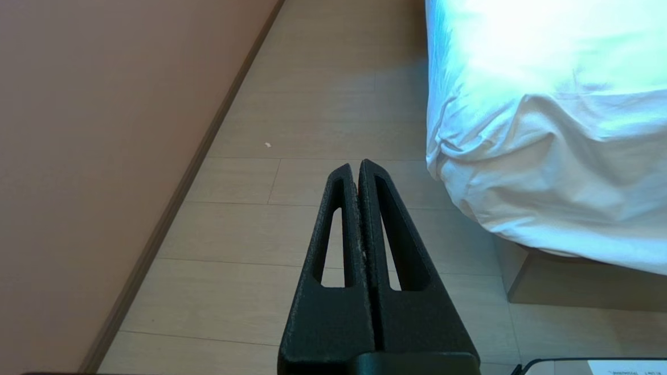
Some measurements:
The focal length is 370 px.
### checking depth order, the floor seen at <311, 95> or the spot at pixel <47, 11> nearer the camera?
That would be the spot at pixel <47, 11>.

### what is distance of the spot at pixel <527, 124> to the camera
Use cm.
44 cm from the camera.

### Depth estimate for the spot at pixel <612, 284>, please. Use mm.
About 694 mm from the camera.

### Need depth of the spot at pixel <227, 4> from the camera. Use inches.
Depth: 55 in.

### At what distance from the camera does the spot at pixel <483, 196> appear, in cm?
Approximately 52 cm.

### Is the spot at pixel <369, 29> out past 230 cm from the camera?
no

